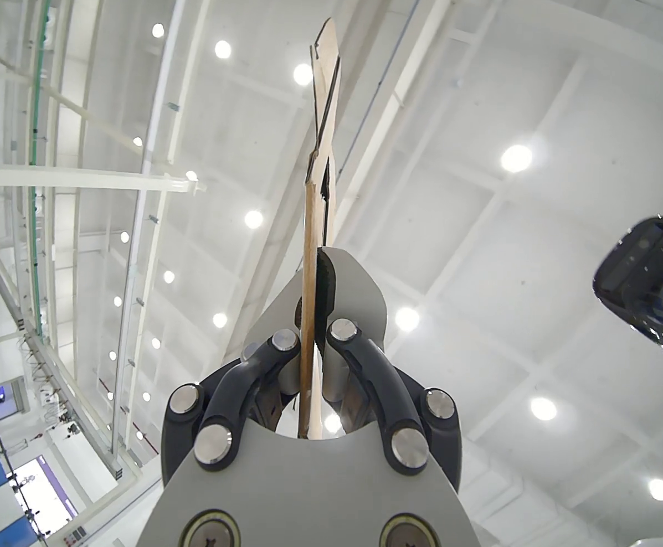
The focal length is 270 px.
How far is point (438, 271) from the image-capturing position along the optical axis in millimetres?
3532

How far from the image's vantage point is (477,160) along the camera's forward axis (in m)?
2.990

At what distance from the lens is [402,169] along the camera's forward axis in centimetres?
340.6

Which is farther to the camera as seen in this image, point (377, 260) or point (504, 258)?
point (377, 260)

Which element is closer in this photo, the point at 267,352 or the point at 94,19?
the point at 267,352

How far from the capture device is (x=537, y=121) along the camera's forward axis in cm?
255.2

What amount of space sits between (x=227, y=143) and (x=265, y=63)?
1.247 metres

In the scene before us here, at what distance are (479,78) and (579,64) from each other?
911 mm

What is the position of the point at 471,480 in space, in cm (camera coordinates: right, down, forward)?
(208.2, 310.4, 389.2)

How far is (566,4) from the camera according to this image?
209.0 centimetres

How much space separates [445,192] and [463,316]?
1.621 metres

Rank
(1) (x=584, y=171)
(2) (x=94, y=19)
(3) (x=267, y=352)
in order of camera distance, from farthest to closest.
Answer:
(2) (x=94, y=19) > (1) (x=584, y=171) > (3) (x=267, y=352)

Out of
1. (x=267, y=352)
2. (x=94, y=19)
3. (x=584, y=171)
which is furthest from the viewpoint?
(x=94, y=19)

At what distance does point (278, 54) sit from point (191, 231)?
308.4 cm

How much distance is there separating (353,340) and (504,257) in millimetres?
3639

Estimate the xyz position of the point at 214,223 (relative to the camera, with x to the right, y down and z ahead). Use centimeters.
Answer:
(-199.1, -80.3, 435.7)

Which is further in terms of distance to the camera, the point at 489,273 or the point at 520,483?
the point at 520,483

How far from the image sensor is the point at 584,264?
2675 millimetres

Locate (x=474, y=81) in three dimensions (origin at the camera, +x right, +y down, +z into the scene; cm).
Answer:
(157.6, -211.3, 275.4)

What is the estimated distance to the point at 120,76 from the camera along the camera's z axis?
11.829ft

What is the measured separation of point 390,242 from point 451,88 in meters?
1.992

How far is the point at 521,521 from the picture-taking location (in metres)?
3.642

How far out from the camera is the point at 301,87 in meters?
3.313
